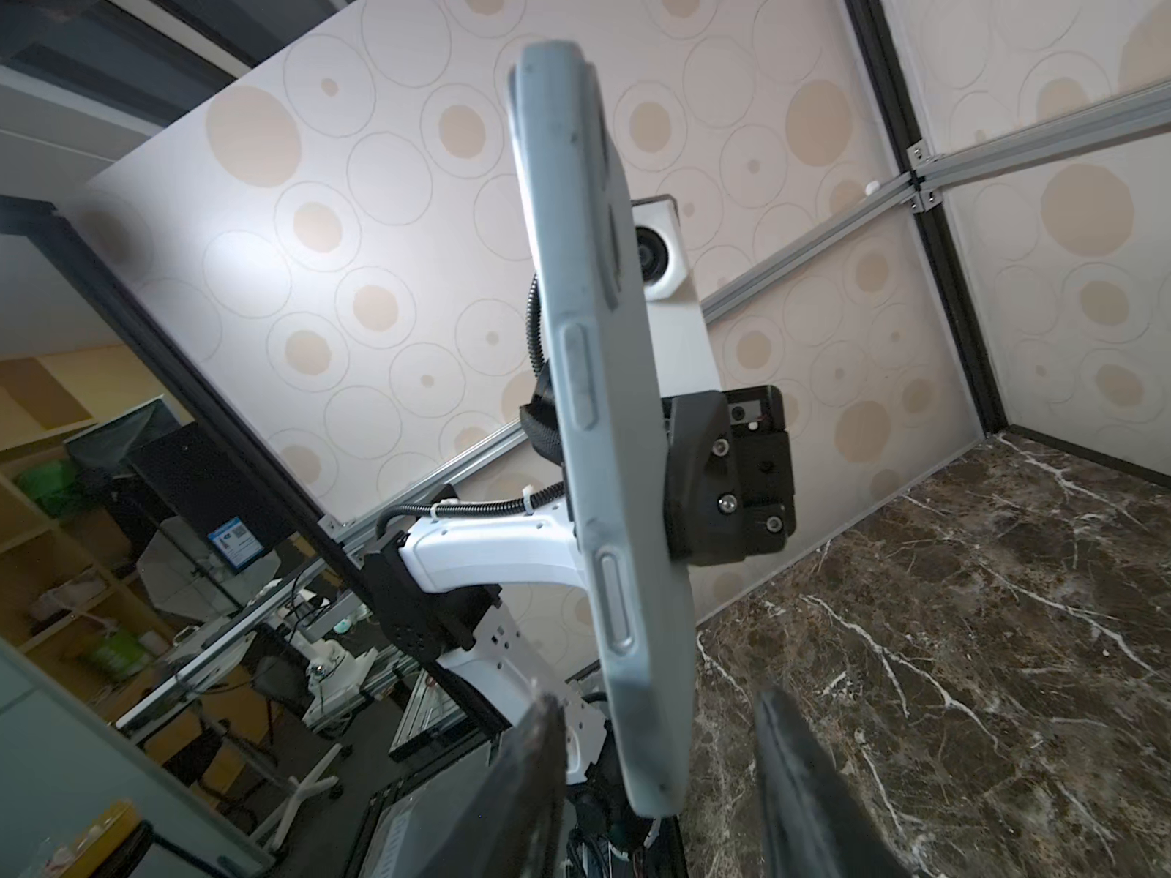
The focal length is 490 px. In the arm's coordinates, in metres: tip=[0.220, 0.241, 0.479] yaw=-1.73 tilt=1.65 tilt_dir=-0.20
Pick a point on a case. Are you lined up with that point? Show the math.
Case: at (603, 455)
Going straight down, the gripper lands at: (660, 716)
Offset right in the image: about 0.012 m (as if seen from straight overhead; perspective puts the point's pixel left of the landing spot)
Offset up in the image: about 0.014 m
Image right, in the arm's axes = (cos(yaw), sin(yaw)) = (cos(-1.73), sin(-1.73)) = (-0.159, -0.987)
Image up, in the arm's axes = (-sin(yaw), cos(yaw)) = (0.987, -0.159)
Move = offset right * image right + offset up * image up = 0.012 * (-0.159, -0.987) + 0.014 * (0.987, -0.159) = (0.012, -0.014) m
Target = tip + move = (0.220, 0.241) + (0.012, -0.014) = (0.232, 0.227) m
Length of the move = sqrt(0.012^2 + (-0.014)^2) = 0.018 m
Lined up (within 0.02 m)? 0.018 < 0.02, so yes
